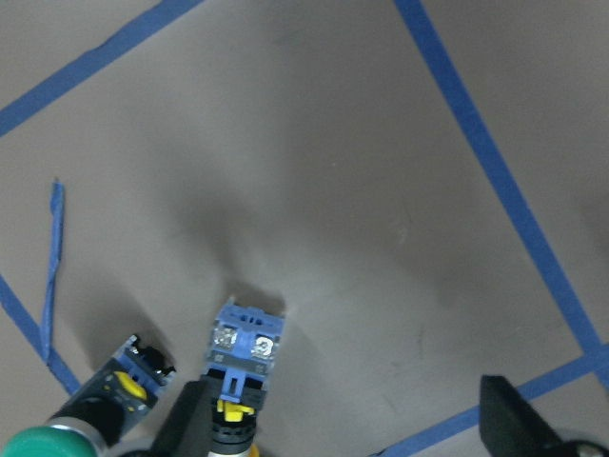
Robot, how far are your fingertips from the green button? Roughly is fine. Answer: Estimated at 106mm.
